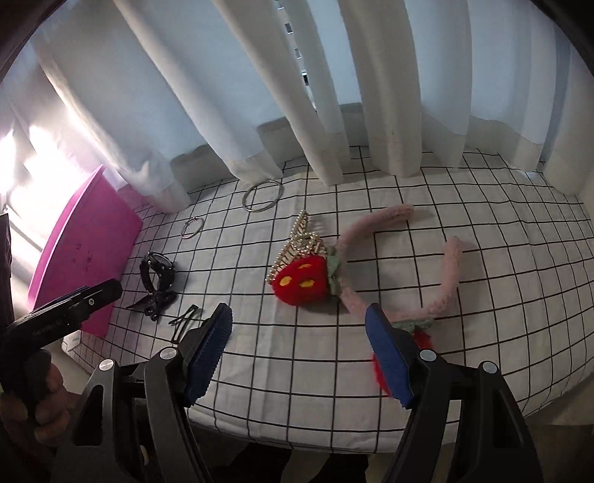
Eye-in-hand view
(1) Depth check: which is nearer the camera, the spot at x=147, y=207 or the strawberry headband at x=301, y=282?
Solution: strawberry headband at x=301, y=282
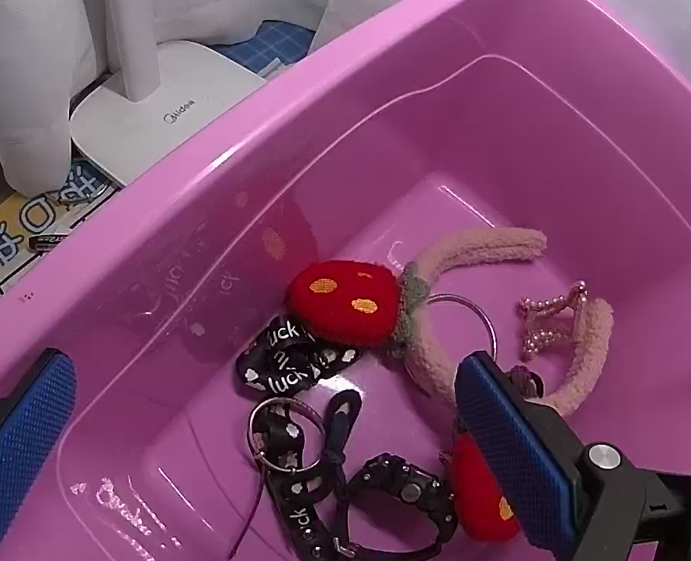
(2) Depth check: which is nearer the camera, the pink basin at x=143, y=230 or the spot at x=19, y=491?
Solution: spot at x=19, y=491
